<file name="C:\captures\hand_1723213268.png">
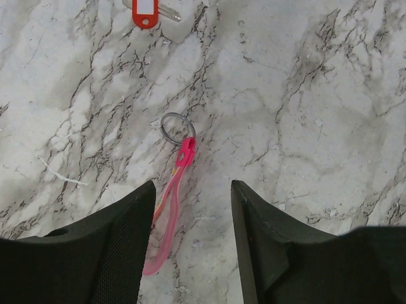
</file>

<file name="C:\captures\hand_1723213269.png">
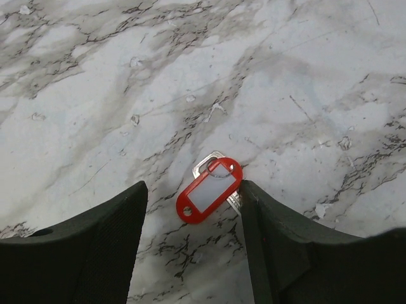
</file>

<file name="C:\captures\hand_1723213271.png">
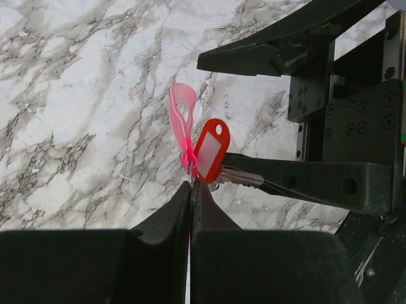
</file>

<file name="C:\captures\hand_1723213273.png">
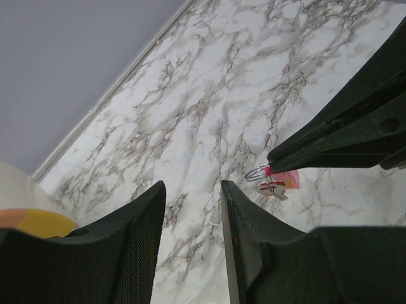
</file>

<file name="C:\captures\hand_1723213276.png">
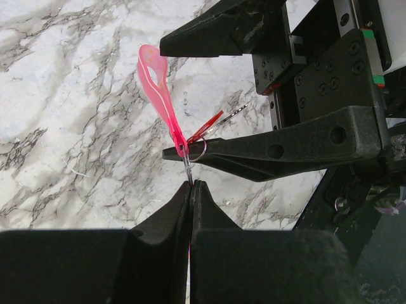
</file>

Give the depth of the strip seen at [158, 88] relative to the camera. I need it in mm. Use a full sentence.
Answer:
Looking through the camera, the strip seen at [158, 88] is about 168 millimetres away.
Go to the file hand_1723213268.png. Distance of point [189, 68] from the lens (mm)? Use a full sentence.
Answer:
The camera's distance to point [189, 68] comes out to 214 millimetres.
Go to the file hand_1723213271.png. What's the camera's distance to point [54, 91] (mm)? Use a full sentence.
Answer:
The camera is separated from point [54, 91] by 358 millimetres.
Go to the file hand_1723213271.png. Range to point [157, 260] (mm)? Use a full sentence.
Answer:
The estimated depth of point [157, 260] from the camera is 47 millimetres.
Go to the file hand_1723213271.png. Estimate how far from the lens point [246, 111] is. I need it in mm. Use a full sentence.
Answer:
The estimated depth of point [246, 111] from the camera is 399 millimetres.
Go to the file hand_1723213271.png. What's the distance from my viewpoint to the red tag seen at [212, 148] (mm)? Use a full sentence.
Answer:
The distance between the lens and the red tag seen at [212, 148] is 157 millimetres.
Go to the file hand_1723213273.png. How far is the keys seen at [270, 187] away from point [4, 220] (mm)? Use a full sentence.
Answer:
In the real scene, the keys seen at [270, 187] and point [4, 220] are separated by 311 millimetres, point to point.
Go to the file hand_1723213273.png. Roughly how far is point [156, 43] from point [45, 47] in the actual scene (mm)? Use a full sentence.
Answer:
The direct distance between point [156, 43] and point [45, 47] works out to 270 millimetres.
